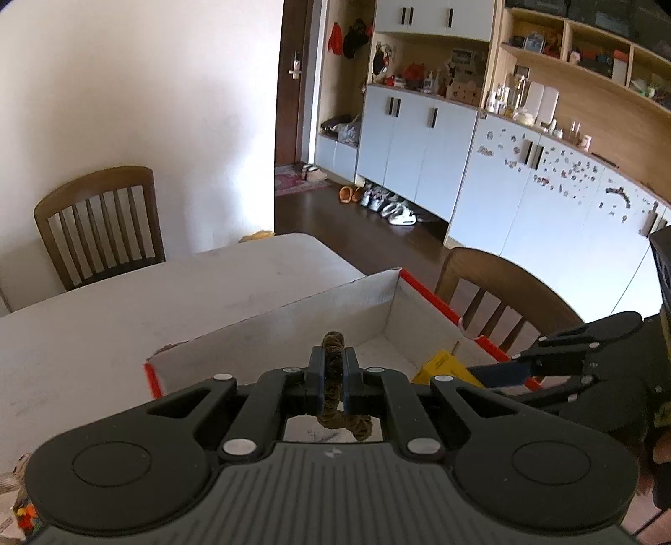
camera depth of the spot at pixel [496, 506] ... 36 mm
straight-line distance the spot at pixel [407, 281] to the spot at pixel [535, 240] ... 1628 mm
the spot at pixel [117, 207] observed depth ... 865 mm
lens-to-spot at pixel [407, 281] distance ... 341 mm
